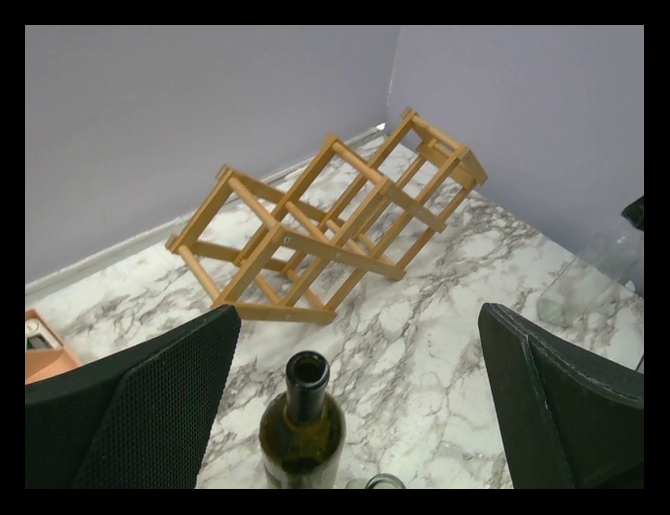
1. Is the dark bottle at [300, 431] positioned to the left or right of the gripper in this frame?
left
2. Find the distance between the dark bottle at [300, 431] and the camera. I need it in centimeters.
about 32.6cm
